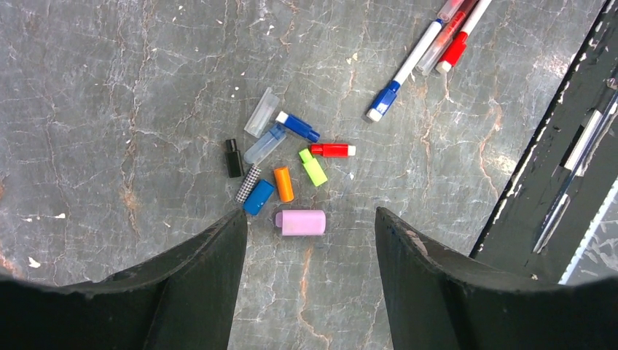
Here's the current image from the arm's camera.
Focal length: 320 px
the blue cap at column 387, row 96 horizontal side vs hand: Right.
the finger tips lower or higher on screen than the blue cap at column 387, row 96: Lower.
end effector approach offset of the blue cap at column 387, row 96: 15.6 centimetres.
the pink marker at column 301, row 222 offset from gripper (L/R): 0.9 centimetres to the left.
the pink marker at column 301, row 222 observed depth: 28.3 centimetres.
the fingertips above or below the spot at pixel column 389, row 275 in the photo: Above.
